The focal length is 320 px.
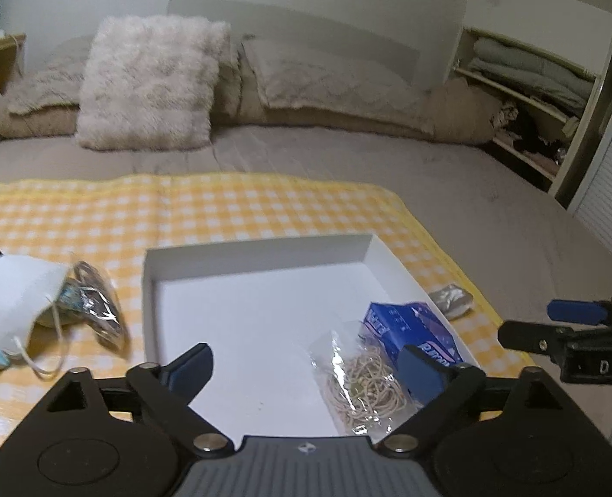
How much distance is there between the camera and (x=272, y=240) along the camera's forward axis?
40.6 cm

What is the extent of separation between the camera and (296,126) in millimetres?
977

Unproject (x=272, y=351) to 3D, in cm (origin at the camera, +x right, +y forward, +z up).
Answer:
(-3.6, 32.7, -10.8)

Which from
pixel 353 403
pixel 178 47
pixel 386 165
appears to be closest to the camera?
pixel 353 403

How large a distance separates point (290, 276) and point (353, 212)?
0.784 feet

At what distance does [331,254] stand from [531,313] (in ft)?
1.281

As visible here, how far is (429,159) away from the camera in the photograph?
101.0 centimetres

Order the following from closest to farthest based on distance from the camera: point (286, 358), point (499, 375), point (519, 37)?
point (286, 358), point (499, 375), point (519, 37)

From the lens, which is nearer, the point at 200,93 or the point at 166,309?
the point at 166,309

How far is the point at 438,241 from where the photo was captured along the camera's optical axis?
598 millimetres

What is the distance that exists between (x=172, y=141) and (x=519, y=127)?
4.985ft

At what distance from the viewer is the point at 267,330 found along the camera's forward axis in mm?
348

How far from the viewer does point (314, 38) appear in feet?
3.712

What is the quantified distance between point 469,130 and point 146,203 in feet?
4.373

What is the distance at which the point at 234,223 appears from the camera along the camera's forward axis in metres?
0.502

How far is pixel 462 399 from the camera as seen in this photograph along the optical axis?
7.2cm

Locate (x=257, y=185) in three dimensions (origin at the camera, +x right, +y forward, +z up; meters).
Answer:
(-0.091, 0.602, 0.119)

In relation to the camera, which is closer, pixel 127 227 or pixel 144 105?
pixel 127 227

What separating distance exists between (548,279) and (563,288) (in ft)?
0.161

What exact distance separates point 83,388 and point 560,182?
1491mm

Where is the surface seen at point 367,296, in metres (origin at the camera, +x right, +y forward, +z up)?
(0.083, 0.426, -0.064)

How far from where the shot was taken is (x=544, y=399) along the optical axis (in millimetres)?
67

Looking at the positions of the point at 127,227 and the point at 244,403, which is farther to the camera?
the point at 127,227
